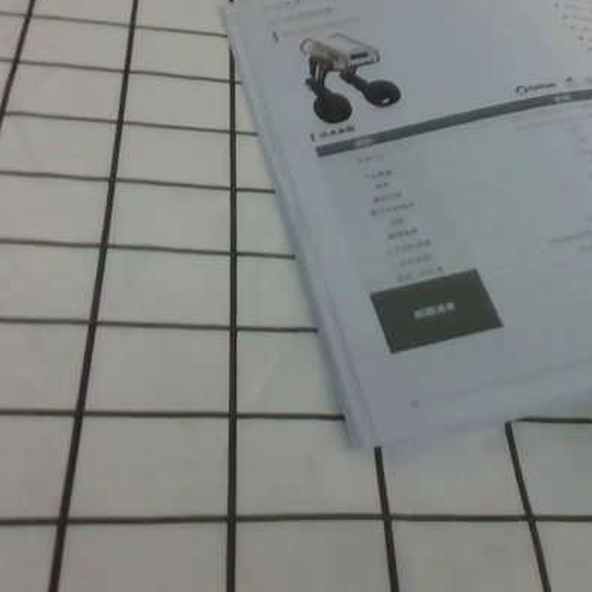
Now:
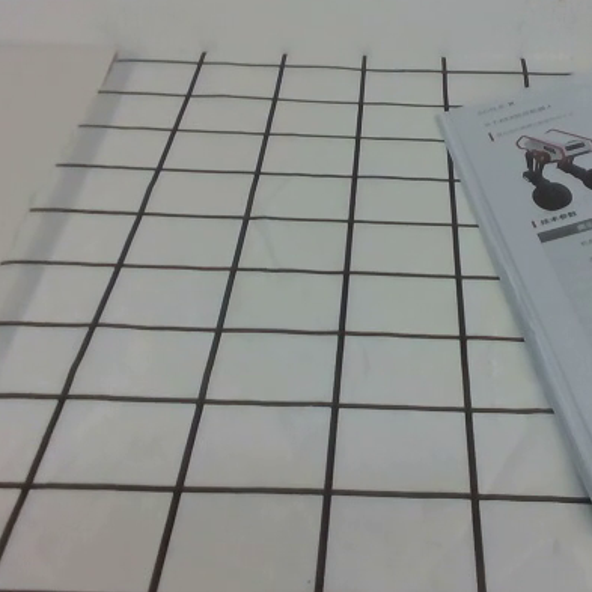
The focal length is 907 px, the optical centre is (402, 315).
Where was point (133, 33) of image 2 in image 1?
out of view
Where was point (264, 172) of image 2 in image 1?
[23, 61]
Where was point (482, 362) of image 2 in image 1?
[251, 279]
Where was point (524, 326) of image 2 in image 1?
[296, 243]
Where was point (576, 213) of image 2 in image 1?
[354, 128]
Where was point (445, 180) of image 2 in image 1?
[225, 81]
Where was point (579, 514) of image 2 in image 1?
[332, 430]
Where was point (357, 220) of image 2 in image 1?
[127, 121]
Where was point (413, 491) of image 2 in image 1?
[170, 412]
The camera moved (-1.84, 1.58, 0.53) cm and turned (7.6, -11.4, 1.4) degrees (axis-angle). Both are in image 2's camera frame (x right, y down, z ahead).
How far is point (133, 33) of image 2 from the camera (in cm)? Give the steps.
Match in image 1: out of view, so can't triangulate
Estimated depth ≈ 55.0 cm
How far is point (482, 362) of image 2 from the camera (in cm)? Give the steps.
Match in image 1: (251, 279)
Lens distortion: small
Corrected for the turn = (251, 279) rotated by (-7.6, 11.4, -1.4) degrees = (434, 401)
Parallax in x = 434 − 482 = -48 px
Pixels from centre = 434 − 402 = 32 px
Depth = (focal length × move right − pixels from centre × move ahead) / parallax = (907 × (-1.84) − 32 × 0.53) / (-48) = (-1668.88 − 16.96) / (-48) = -1685.84 / (-48) = 35.1 cm
